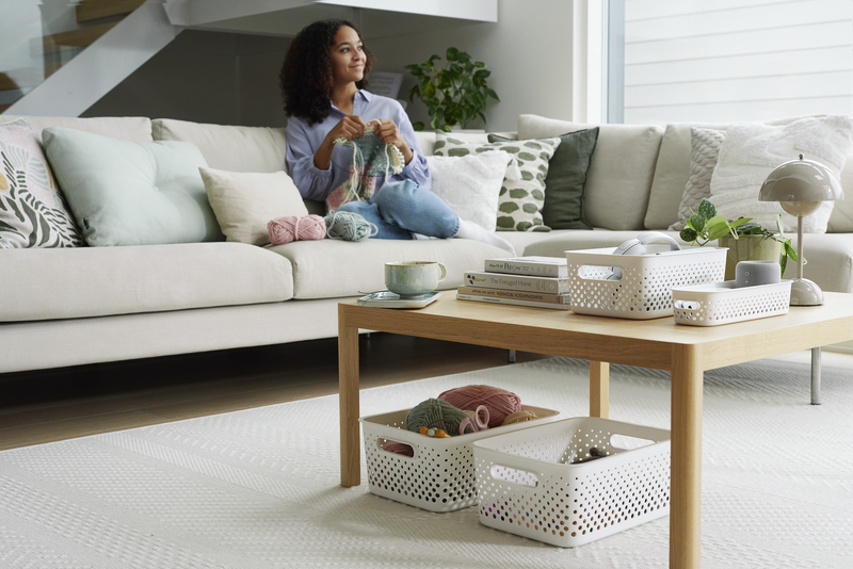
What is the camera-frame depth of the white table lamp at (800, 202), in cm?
155.4
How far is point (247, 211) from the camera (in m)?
2.83
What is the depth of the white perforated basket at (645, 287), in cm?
141.9
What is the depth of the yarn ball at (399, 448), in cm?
166.2
